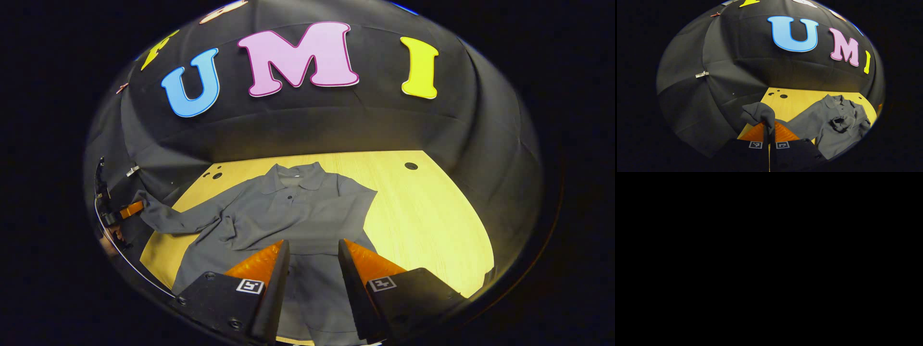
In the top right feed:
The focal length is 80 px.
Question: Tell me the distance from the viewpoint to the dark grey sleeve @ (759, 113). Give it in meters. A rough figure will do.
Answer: approximately 0.14 meters

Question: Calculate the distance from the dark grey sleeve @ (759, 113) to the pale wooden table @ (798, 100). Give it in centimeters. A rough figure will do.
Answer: approximately 40 centimeters

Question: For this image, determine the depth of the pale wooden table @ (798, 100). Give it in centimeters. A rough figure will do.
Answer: approximately 47 centimeters

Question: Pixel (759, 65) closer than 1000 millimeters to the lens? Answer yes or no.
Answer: yes

